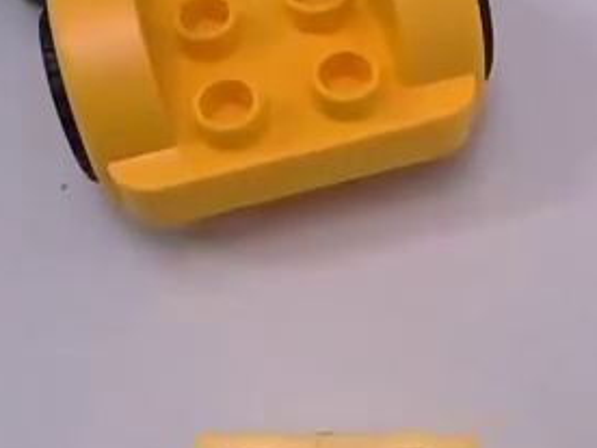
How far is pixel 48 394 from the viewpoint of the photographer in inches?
4.75

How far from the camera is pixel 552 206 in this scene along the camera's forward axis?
128 millimetres

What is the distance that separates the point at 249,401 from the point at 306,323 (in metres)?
0.014

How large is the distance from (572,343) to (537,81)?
4.6 cm

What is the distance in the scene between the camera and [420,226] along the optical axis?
12.8cm

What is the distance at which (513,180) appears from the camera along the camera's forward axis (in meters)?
0.131

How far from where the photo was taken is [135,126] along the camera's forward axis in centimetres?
11.2

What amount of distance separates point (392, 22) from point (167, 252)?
48 mm

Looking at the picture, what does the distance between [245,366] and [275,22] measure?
0.162 ft

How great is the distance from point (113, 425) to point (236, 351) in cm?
2.0

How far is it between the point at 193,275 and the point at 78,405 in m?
0.025

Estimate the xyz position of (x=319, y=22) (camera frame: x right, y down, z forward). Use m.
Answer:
(0.003, -0.028, 0.121)

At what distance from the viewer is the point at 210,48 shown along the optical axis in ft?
0.392

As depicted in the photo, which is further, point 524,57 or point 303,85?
point 524,57

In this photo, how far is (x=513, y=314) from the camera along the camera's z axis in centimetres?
12.0

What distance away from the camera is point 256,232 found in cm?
13.1

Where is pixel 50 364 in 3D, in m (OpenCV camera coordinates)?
(-0.036, 0.020, 0.123)

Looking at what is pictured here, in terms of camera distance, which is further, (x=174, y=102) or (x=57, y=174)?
(x=57, y=174)

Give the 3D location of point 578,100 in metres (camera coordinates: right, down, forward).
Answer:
(0.046, -0.020, 0.137)

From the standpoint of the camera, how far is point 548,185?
13.0 cm
